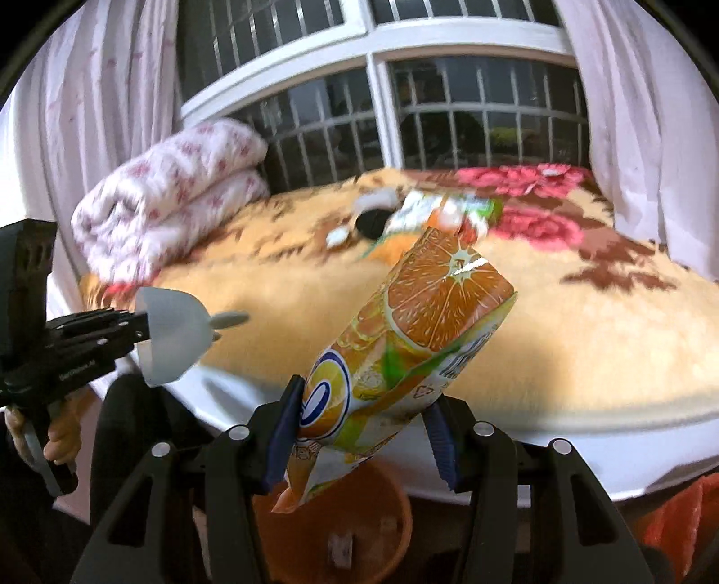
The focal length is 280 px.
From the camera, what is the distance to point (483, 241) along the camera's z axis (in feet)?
1.243

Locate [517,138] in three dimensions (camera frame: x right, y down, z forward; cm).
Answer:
(49.0, -49.4, 66.6)

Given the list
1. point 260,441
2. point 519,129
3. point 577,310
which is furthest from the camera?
point 519,129

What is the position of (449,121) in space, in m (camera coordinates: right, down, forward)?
(0.280, -0.546, 0.721)

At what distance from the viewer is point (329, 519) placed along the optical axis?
1.340 feet

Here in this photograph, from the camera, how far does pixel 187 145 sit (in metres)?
0.573

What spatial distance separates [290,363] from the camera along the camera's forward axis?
0.764 ft

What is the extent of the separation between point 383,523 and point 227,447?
513 mm

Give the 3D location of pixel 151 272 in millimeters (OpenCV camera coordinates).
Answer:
(-453, -51, 480)

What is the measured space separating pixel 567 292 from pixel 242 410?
0.540 m

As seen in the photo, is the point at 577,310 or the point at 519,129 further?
the point at 519,129

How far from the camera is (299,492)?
0.291 ft

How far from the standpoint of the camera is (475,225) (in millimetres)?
366

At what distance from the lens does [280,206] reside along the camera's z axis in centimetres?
73.0

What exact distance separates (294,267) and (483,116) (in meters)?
0.760

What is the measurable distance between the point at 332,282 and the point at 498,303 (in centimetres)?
24.0

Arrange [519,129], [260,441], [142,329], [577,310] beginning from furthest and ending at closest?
1. [519,129]
2. [577,310]
3. [142,329]
4. [260,441]

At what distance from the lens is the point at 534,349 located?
175 millimetres

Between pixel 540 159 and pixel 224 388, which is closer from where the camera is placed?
pixel 224 388

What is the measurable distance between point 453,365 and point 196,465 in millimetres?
86

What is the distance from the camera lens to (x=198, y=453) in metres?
0.064

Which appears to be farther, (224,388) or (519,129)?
(519,129)

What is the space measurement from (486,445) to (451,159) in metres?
0.912
